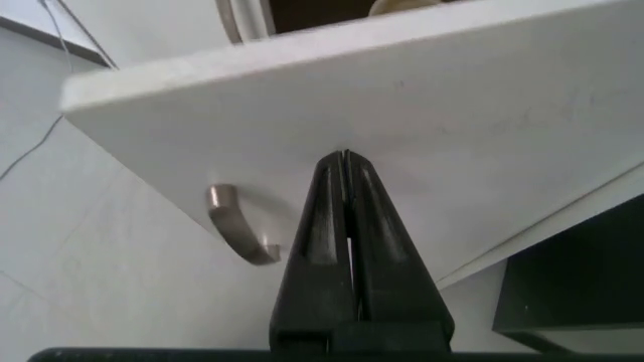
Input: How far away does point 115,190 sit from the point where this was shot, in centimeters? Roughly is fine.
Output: 98 centimeters
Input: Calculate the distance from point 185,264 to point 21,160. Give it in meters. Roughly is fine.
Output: 0.72 meters
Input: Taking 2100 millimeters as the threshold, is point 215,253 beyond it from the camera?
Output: No
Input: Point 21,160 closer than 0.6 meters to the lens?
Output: No
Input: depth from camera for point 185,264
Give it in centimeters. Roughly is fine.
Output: 85 centimeters
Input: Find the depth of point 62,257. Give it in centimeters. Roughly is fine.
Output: 90 centimeters
